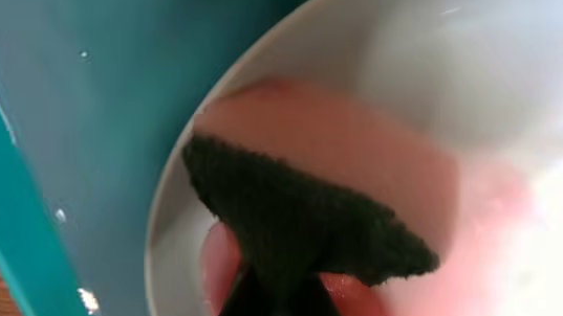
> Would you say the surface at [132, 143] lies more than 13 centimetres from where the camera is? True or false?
False
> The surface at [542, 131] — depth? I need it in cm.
Depth: 8.2 centimetres.
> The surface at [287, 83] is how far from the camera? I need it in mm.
It's about 83 millimetres away.
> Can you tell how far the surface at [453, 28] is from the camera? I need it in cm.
Estimated at 7.6 centimetres.
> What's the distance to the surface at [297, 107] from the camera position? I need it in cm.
About 8.4 centimetres.
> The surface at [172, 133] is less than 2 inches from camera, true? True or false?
False
